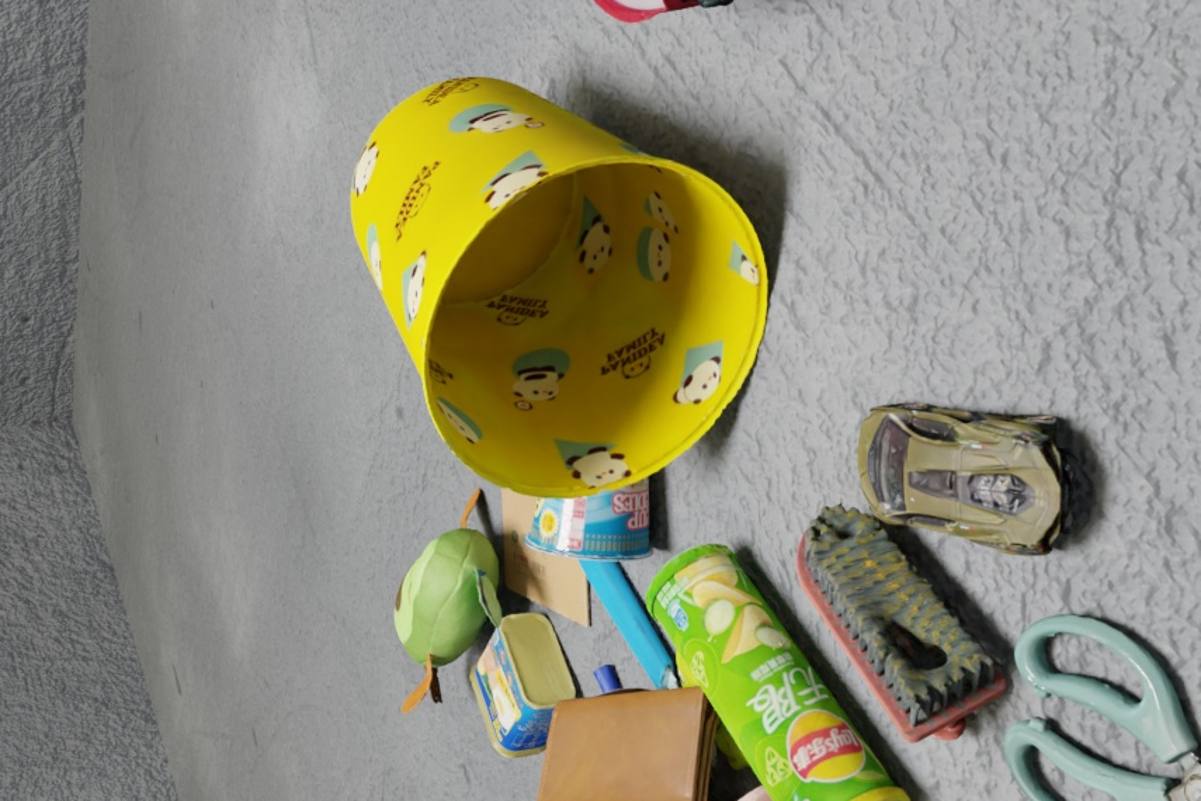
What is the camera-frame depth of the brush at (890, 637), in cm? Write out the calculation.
Edge pixels: (808, 528), (965, 718)
Physical size across the view: about 14.0 cm
Size in the image = sqrt((965 - 808)^2 + (718 - 528)^2) = 246 px
Focal length: about 1290 px
Distance from the camera = focal length * physical size / size in the image = 1290 * 14.0 / 246 = 73.4 cm
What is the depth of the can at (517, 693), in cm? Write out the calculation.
Edge pixels: (503, 618), (546, 744)
Physical size across the view: about 11.8 cm
Size in the image = sqrt((546 - 503)^2 + (744 - 618)^2) = 133 px
Distance from the camera = focal length * physical size / size in the image = 1290 * 11.8 / 133 = 114.5 cm
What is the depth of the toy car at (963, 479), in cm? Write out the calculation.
Edge pixels: (857, 467), (1070, 485)
Physical size across the view: about 11.3 cm
Size in the image = sqrt((1070 - 857)^2 + (485 - 467)^2) = 214 px
Distance from the camera = focal length * physical size / size in the image = 1290 * 11.3 / 214 = 68.1 cm
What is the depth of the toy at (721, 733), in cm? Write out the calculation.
Edge pixels: (693, 658), (740, 769)
Physical size across the view: about 8.4 cm
Size in the image = sqrt((740 - 693)^2 + (769 - 658)^2) = 121 px
Distance from the camera = focal length * physical size / size in the image = 1290 * 8.4 / 121 = 89.6 cm
